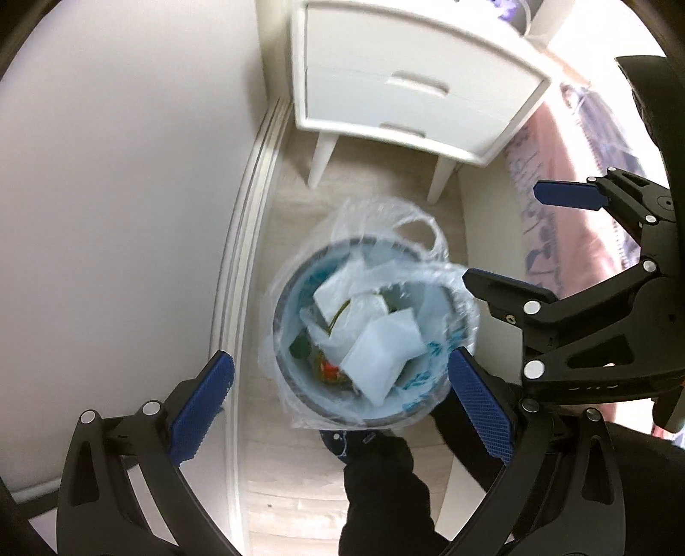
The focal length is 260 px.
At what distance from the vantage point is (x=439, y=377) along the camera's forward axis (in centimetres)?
31.2

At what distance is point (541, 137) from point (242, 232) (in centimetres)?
63.1

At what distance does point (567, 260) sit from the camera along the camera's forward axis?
282 mm

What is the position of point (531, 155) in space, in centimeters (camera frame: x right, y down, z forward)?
(34.7, -22.3, 35.1)

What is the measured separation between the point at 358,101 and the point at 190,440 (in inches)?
18.61

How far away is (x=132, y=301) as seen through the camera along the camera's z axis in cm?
23.7

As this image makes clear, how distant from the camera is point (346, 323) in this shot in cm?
33.9

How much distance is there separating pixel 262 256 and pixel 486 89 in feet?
1.99

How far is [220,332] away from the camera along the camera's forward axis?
0.50 metres

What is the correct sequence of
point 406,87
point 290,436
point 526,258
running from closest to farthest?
point 406,87
point 526,258
point 290,436

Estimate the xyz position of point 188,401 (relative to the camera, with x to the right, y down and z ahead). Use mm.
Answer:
(-50, 41, 69)

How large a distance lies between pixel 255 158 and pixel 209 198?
23.7 centimetres

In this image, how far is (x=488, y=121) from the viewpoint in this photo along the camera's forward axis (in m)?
0.35

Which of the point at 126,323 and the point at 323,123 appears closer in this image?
the point at 126,323

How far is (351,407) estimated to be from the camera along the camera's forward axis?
1.043 feet

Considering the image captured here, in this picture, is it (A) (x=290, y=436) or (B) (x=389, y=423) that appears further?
(A) (x=290, y=436)

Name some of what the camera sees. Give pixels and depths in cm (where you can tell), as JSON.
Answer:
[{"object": "white two-drawer nightstand", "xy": [407, 86], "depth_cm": 32.5}, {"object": "round grey trash bin", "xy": [300, 394], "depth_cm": 29.0}, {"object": "clear plastic bag", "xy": [377, 223]}]

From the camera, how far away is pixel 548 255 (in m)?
0.33
